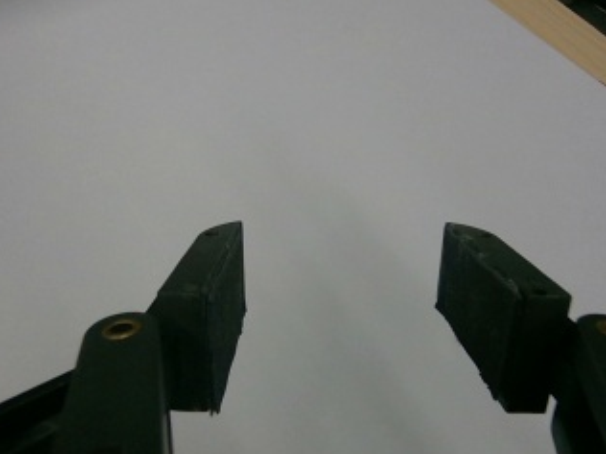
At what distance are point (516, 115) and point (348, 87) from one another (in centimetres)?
13.8

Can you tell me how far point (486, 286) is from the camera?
0.261 ft

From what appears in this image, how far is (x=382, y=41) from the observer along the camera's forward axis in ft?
1.19

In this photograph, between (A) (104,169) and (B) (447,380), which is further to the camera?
(A) (104,169)

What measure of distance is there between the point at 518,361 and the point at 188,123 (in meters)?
0.28

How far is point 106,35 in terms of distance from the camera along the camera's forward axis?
0.34m

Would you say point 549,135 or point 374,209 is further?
point 549,135

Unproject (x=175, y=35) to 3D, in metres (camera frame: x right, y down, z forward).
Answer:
(-0.106, -0.159, 0.346)

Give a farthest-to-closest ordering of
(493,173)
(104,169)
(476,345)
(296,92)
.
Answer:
(296,92) → (493,173) → (104,169) → (476,345)

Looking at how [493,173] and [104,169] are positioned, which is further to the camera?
[493,173]

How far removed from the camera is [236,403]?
0.22 m

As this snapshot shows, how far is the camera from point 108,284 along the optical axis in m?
0.25

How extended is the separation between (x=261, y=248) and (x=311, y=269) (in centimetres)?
3.4

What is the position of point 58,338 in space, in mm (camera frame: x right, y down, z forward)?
(-137, 62, 233)

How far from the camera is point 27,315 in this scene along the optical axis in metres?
0.24

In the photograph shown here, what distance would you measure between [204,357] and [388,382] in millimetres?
186

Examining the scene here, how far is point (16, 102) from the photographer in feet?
1.00

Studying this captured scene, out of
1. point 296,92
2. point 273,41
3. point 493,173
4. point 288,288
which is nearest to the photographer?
point 288,288

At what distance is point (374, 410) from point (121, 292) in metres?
0.16

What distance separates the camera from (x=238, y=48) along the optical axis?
1.127 ft

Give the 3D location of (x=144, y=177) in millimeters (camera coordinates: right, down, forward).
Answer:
(-107, -34, 283)

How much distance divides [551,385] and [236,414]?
0.602ft

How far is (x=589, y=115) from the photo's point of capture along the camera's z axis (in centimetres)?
34.0
